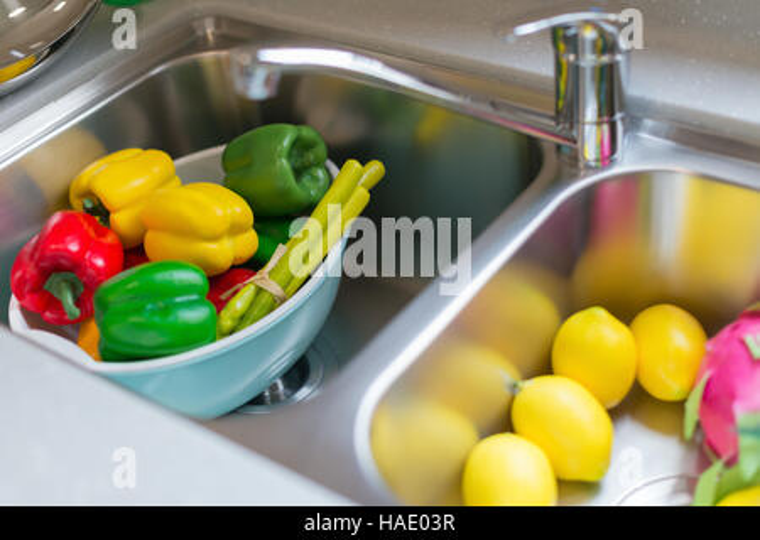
The real width of the green bell pepper near (x=154, y=311) is roughly 7.9 cm.
Along its longest axis, the yellow bell pepper near (x=200, y=226) measures 8.8 cm.
From one end to the other, the chrome faucet near (x=573, y=83) is roughly 29.1 cm.
From the image, the width of the red bell pepper near (x=65, y=267) is estimated at 8.2 cm.
The segment joining the red bell pepper near (x=65, y=267) and the fake vegetable near (x=304, y=247) has a length of 17.9 cm.
The span of the fake vegetable near (x=304, y=247) from edge to edge is 2.8 cm.
